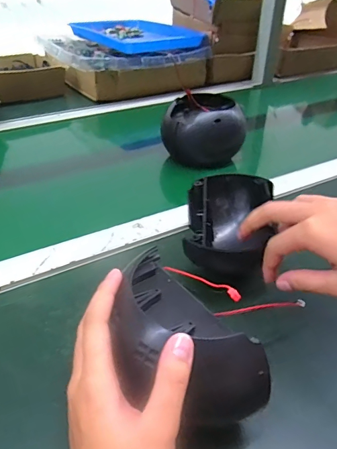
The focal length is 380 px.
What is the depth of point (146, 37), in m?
1.000
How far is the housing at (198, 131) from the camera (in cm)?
60.3
